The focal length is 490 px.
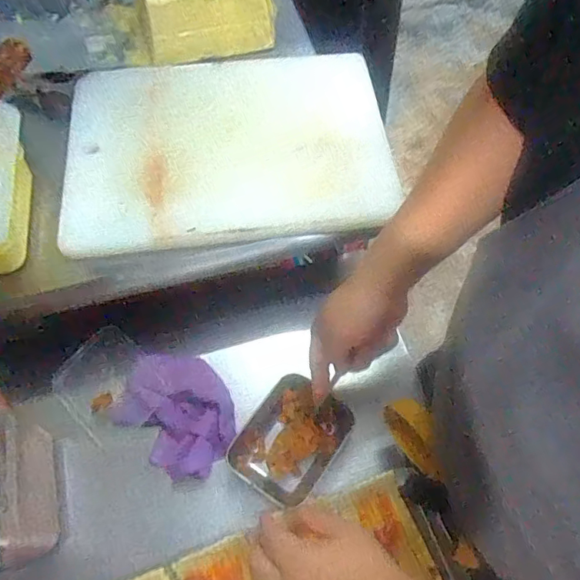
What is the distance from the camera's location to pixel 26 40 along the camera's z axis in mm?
759

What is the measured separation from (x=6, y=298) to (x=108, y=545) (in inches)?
11.57

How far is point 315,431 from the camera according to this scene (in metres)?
0.53

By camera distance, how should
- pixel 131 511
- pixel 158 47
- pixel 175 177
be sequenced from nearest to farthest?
pixel 131 511 < pixel 175 177 < pixel 158 47

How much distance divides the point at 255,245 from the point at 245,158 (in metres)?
0.13

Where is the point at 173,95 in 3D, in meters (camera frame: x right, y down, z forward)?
(-0.153, -0.258, 0.687)

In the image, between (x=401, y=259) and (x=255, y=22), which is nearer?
(x=401, y=259)

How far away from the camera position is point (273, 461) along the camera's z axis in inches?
20.67

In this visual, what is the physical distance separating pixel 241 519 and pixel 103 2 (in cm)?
68.9

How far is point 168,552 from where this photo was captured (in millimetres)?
548

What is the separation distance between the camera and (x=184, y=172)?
24.90 inches

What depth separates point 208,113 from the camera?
2.218 ft

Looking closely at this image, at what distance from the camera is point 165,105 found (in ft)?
2.24

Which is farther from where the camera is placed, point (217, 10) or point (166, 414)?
point (217, 10)

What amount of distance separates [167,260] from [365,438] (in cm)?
31.9

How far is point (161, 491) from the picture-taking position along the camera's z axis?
0.58m

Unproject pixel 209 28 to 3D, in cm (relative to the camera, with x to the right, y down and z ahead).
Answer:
(-10.6, -35.5, 70.0)

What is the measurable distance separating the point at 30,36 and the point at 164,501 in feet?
2.19

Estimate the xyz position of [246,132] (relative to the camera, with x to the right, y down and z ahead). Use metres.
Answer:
(-0.054, -0.204, 0.659)

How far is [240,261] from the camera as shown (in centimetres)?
59.3

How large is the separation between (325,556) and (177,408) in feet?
0.87

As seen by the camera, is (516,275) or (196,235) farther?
(196,235)

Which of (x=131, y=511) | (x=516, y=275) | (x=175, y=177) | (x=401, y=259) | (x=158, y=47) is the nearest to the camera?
(x=516, y=275)
